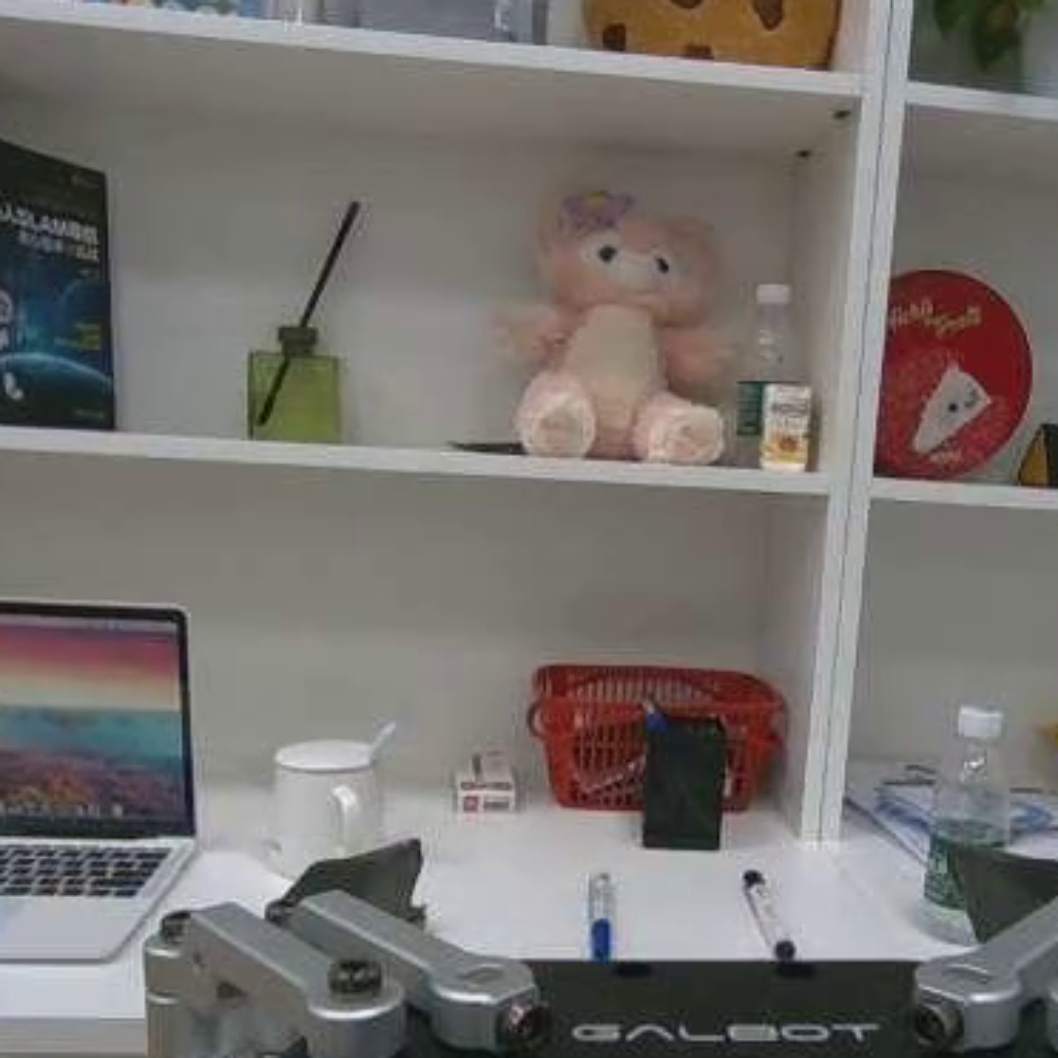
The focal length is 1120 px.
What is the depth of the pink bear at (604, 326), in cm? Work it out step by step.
Real size ≈ 21.3 cm
Endpoints: (501, 321), (714, 333)
Apparent size = √((714 - 501)² + (333 - 321)²) = 213 px
Depth = focal length · real size / apparent size = 1120 · 21.3 / 213 = 112.0 cm
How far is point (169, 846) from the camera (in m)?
0.91
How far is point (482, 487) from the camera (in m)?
1.17
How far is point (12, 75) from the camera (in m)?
1.02
